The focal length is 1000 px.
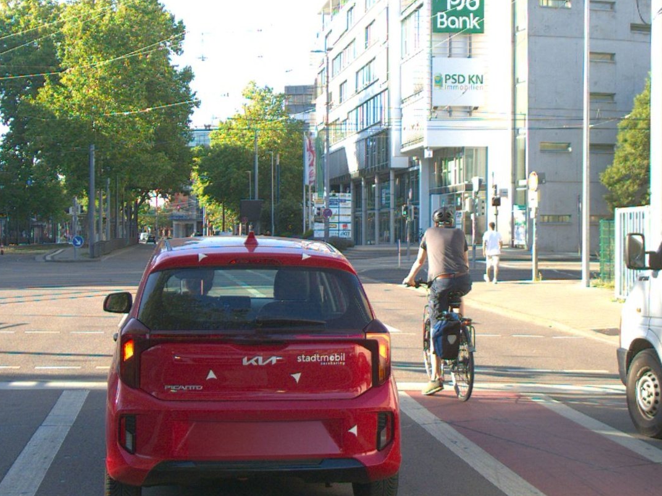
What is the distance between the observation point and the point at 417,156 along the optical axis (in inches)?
3010

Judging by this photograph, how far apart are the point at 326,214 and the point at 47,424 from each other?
173 feet

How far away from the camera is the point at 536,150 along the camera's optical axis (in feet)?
207

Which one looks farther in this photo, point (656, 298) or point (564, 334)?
point (564, 334)

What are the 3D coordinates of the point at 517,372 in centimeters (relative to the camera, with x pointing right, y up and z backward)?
(214, -136, -1166)

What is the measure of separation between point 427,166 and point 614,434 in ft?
226

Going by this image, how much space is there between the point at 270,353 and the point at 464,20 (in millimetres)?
64458

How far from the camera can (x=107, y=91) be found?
198 ft

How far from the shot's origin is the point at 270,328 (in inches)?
202

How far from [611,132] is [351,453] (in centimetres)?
6253

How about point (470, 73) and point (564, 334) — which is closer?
point (564, 334)

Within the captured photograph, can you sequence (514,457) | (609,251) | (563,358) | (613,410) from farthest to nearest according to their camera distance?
1. (609,251)
2. (563,358)
3. (613,410)
4. (514,457)

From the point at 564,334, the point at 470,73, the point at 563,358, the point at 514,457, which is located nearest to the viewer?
the point at 514,457

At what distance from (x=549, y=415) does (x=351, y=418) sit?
13.6ft

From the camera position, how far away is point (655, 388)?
324 inches

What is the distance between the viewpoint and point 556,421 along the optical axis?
8.53 m

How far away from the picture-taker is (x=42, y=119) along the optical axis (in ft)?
207

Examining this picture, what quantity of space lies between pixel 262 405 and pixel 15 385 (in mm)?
5497

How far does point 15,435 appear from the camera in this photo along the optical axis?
7449 mm

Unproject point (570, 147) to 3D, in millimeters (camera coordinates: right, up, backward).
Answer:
(14994, 6046, -63593)

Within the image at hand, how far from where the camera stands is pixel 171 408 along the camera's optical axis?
5.03 metres

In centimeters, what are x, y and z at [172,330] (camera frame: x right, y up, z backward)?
(-81, -40, -505)
